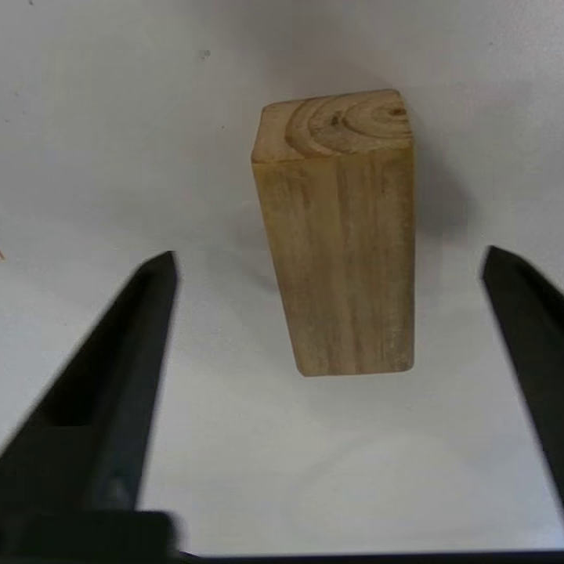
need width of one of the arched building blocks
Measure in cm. Roughly 2.9 cm.
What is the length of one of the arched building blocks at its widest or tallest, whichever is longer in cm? Roughly 6.5 cm.
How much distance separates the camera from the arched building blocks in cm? Roughly 10.0 cm.
